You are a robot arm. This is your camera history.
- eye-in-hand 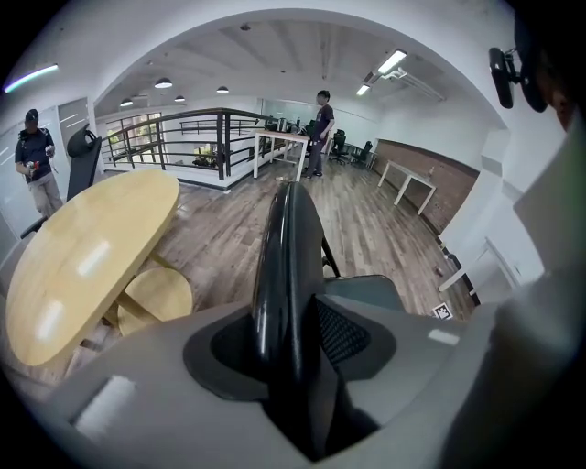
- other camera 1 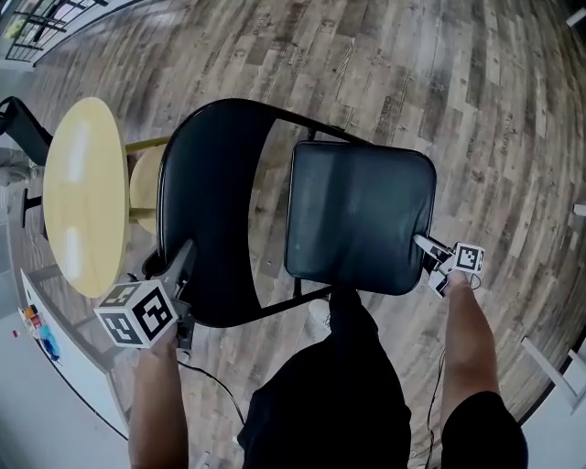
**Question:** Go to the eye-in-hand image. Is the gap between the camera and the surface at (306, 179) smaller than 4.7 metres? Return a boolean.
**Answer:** True

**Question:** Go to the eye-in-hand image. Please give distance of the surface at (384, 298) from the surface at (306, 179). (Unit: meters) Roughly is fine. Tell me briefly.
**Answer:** Roughly 2.4 metres.

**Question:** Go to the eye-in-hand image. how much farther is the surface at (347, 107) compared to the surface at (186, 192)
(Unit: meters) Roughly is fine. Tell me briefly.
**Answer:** I'd say 2.8 metres.

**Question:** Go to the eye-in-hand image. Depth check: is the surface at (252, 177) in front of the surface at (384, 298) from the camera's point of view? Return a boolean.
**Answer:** False

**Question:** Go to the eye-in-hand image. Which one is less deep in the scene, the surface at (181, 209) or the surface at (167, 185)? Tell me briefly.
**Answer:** The nearer one is the surface at (167, 185).

